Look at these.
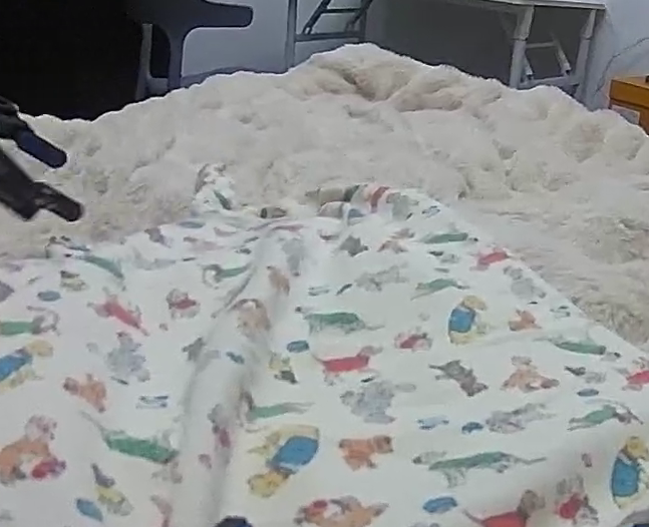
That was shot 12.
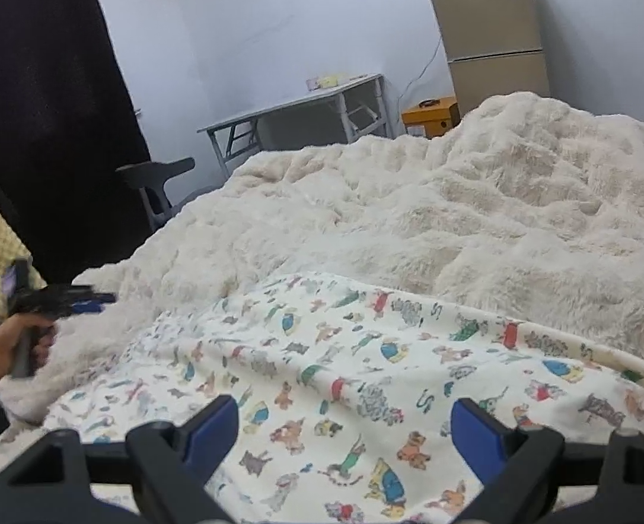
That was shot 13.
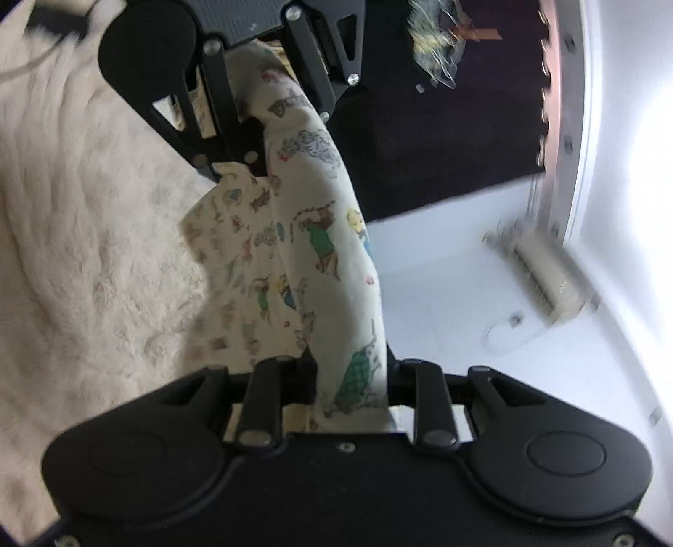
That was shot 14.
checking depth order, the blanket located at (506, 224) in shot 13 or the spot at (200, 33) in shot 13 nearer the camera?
The blanket located at (506, 224) in shot 13, it seems.
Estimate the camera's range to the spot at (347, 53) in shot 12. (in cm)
152 centimetres.
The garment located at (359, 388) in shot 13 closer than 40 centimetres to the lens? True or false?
True.
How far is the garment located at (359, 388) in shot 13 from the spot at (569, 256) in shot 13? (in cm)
I'd say 26 centimetres.
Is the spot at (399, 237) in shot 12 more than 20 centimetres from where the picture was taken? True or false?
True.
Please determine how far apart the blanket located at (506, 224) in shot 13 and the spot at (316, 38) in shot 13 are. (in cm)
It comes to 211 centimetres.
